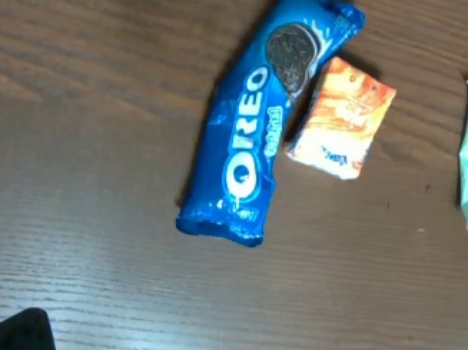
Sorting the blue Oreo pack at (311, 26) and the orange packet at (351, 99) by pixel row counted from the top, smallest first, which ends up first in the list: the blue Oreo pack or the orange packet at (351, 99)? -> the blue Oreo pack
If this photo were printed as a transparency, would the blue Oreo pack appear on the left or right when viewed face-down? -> left
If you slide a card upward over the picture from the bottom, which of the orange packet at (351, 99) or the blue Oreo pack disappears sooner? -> the orange packet
